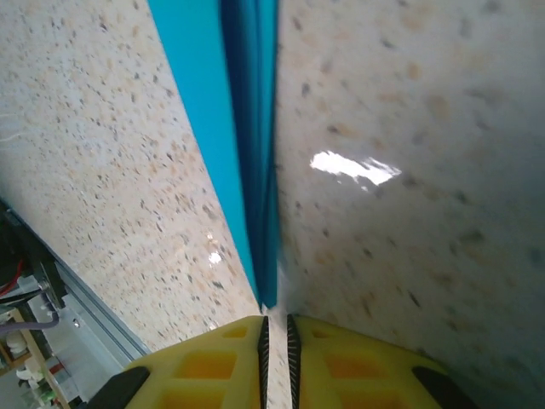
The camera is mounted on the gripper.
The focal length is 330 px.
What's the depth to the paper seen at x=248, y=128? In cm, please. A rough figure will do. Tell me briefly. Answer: 7 centimetres or so.
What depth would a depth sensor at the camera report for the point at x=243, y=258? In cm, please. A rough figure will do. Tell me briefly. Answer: Roughly 9 centimetres from the viewpoint.
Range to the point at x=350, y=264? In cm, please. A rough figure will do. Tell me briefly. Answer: I'd estimate 7 centimetres.
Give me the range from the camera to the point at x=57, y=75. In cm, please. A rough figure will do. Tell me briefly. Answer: About 14 centimetres.
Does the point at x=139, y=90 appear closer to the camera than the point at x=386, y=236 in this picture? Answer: No.
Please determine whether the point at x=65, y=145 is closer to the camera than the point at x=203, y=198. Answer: No.
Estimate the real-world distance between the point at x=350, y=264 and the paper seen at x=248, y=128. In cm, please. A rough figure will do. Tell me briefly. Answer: Looks like 4 centimetres.
